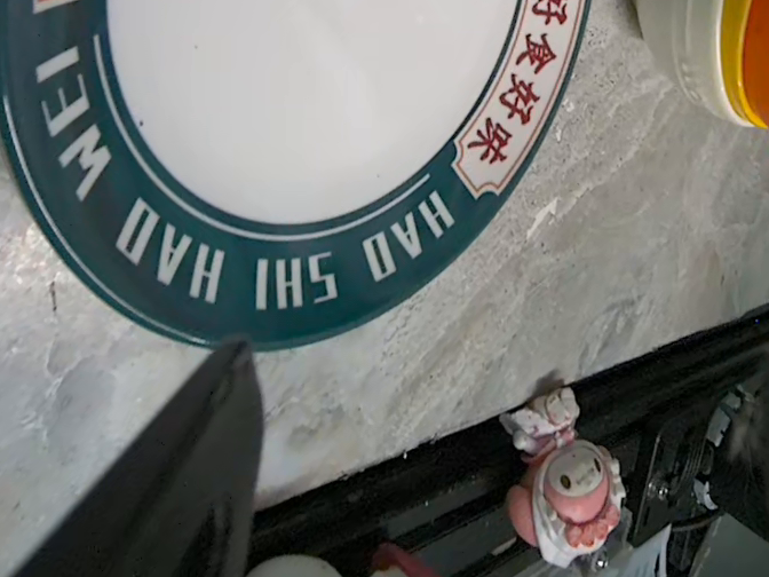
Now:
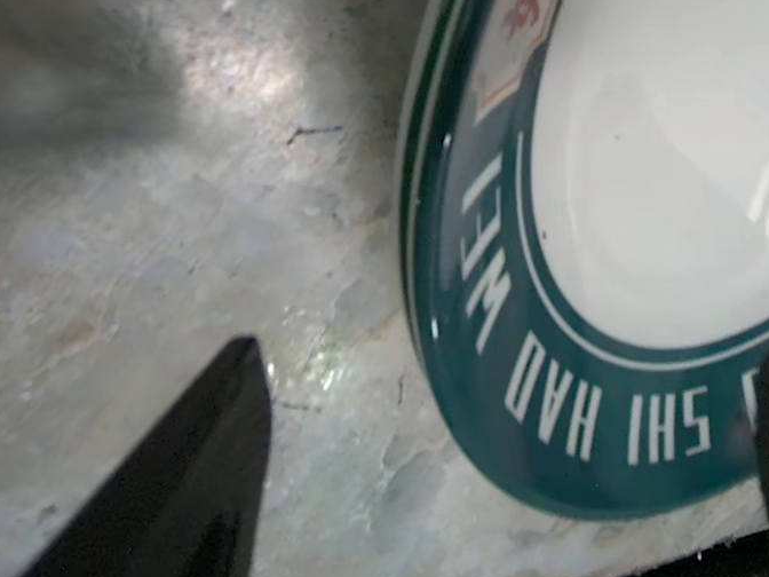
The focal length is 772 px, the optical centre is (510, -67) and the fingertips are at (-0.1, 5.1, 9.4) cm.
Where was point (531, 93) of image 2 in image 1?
[98, 5]
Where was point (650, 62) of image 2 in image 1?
out of view
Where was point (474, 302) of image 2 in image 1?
[68, 158]
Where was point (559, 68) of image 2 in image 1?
out of view
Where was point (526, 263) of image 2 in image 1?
[126, 143]
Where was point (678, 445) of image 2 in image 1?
[306, 296]
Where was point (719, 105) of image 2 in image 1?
[292, 32]
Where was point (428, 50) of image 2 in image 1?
out of view
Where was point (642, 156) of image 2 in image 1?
[225, 65]
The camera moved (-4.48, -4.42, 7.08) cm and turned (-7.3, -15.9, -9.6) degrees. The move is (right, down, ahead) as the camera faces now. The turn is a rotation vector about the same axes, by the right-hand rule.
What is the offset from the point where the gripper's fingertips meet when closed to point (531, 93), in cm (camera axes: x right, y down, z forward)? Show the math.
In image 1: (98, 5)
Lens distortion: small
With the camera's turn undone = (98, 5) rotated by (7.3, 15.9, 9.6) degrees = (345, -142)
Shift in y = -142 − 93 = -235 px
Pixels from centre = -142 − (-67) = -75 px
Depth = (focal length × move down − pixels from centre × move ahead) / shift = (772 × (-4.42) − (-75) × 7.08) / (-235) = (-3412.24 − (-531)) / (-235) = -2881.24 / (-235) = 12.3 cm
Right of the camera ≈ 0.3 cm
Down from the camera ≈ 2.4 cm
Offset = (right, down, depth) − fingertips = (0.3, 2.4, 12.3) − (-0.1, 5.1, 9.4) = (0.4, -2.7, 2.9) cm
Between the fingers? no
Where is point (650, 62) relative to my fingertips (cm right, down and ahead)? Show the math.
In image 1: out of view, so can't triangulate
Estimated depth ≈ 14.3 cm
Right of the camera ≈ 2.6 cm
Down from the camera ≈ 2.2 cm
Offset = (right, down, depth) − fingertips = (2.6, 2.2, 14.3) − (-0.1, 5.1, 9.4) = (2.7, -2.9, 4.9) cm
Between the fingers? no
